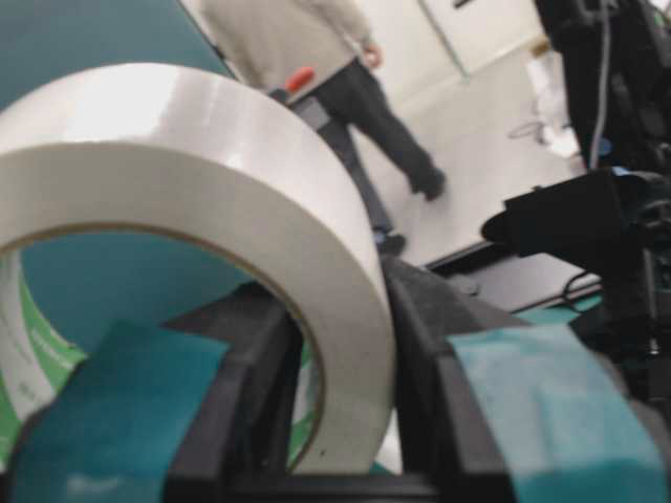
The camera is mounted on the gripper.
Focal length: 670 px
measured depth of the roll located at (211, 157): 9.7 cm
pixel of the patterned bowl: Can't see any patterned bowl
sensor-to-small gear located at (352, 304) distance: Can't see any small gear
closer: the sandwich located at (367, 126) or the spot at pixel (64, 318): Can't see any sandwich
